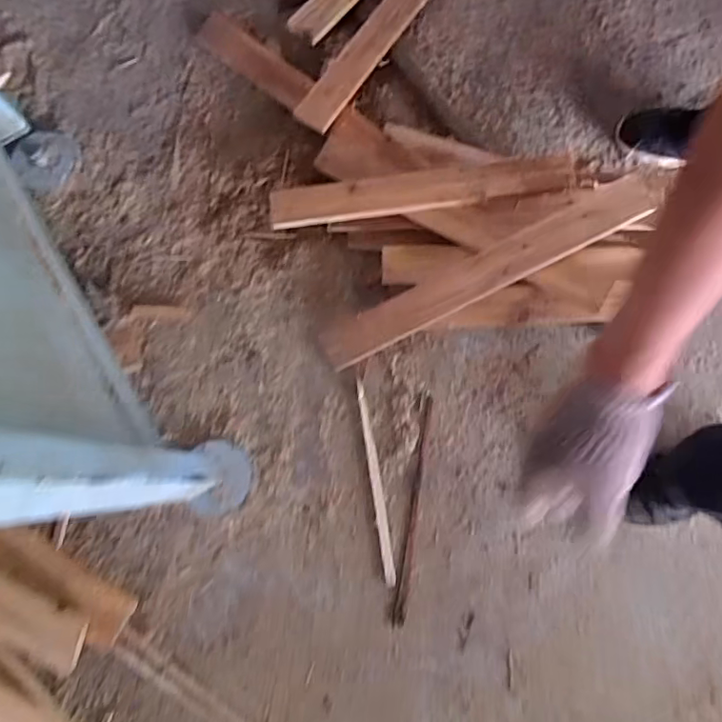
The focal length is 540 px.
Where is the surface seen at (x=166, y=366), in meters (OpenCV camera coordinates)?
(-0.324, 0.009, 0.894)

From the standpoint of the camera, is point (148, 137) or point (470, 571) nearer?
point (470, 571)

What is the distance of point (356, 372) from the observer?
892 millimetres

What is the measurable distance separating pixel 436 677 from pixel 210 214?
841mm

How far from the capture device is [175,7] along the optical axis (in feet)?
3.375

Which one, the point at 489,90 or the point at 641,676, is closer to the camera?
the point at 641,676

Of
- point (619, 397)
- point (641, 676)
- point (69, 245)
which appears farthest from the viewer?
point (69, 245)

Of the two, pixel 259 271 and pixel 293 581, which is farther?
pixel 259 271

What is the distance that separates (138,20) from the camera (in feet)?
3.406

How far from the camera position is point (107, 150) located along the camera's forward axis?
983mm

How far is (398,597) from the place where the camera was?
81.2 cm

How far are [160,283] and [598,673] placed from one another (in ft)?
3.039

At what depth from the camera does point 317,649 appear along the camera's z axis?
0.797 m

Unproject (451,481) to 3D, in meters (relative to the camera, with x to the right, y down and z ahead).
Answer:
(0.143, 0.191, 0.850)

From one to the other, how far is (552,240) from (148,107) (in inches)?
30.40

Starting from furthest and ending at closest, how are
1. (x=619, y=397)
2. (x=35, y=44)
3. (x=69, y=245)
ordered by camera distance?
(x=35, y=44) > (x=69, y=245) > (x=619, y=397)

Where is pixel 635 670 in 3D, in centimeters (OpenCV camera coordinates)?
(40.6, 45.7, 79.3)

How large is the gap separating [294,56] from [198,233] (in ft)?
1.209

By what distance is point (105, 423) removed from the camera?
23.50 inches

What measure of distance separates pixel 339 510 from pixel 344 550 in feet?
0.195

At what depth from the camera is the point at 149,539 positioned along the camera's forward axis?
831mm

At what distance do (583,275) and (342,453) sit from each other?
0.470 metres

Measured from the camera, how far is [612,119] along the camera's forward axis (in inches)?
38.74
